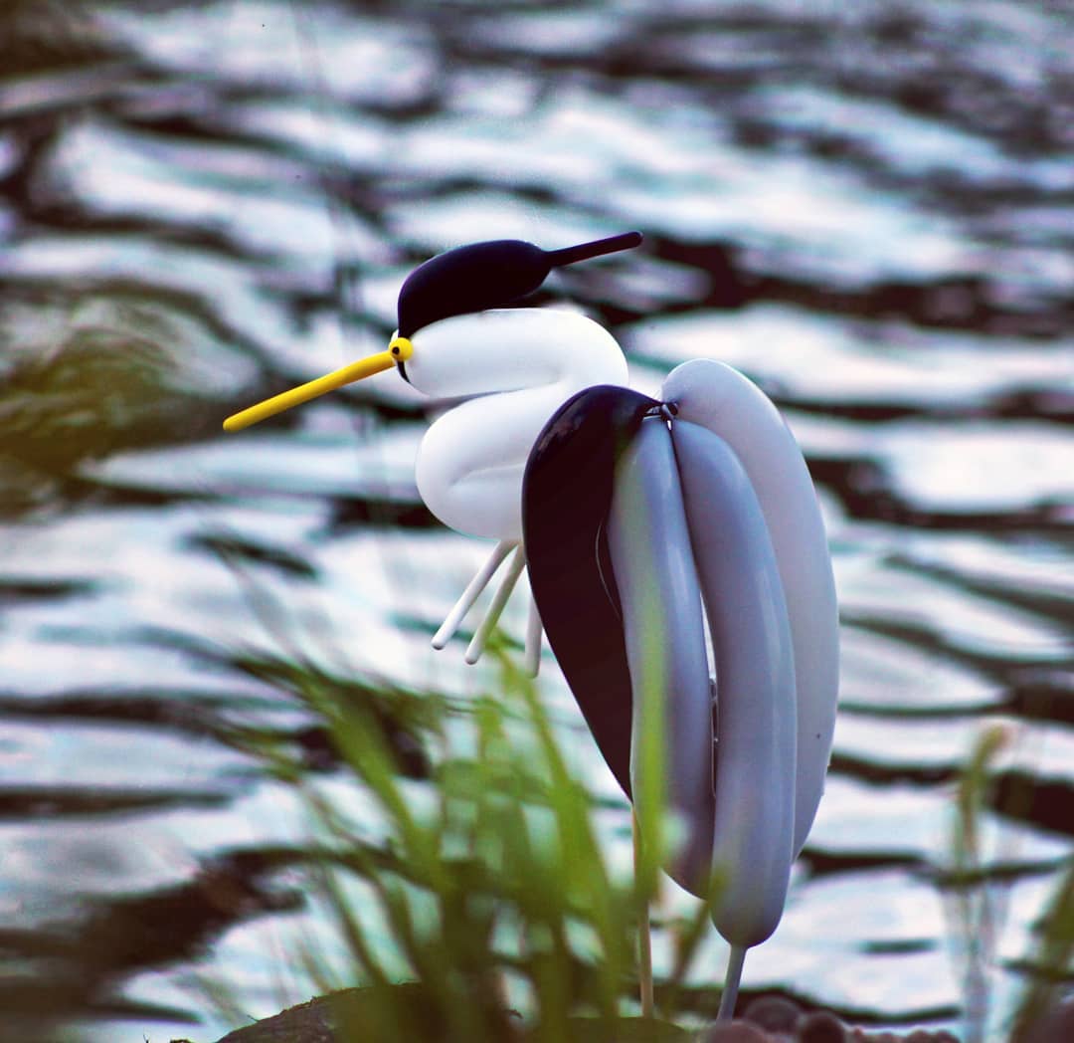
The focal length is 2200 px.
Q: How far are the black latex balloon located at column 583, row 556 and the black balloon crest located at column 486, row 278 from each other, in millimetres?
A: I get 207 mm.
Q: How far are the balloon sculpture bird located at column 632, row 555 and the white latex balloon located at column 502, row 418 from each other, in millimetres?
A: I get 144 mm.
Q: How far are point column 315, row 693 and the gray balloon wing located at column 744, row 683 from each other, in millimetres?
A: I get 311 mm.
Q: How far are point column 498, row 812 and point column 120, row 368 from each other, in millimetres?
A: I get 433 mm.
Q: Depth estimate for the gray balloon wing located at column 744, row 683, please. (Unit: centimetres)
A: The gray balloon wing located at column 744, row 683 sits about 138.9 cm away.
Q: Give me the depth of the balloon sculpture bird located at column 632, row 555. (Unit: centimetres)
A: It's about 139.6 cm away.
